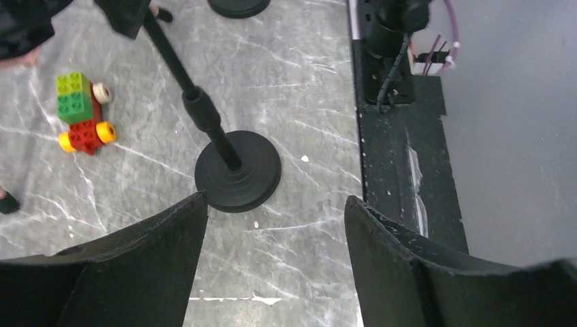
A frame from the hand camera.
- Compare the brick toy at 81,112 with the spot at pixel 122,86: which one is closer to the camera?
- The brick toy at 81,112 is closer to the camera.
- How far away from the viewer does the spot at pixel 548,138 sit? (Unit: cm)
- Depth: 39.9 centimeters.
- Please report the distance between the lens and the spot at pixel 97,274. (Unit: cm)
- It's about 6.3 centimeters away.
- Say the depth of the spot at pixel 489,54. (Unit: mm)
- Looks like 448 millimeters.
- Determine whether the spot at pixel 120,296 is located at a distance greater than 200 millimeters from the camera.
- no
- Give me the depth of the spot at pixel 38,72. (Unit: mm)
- I'd estimate 442 millimeters.
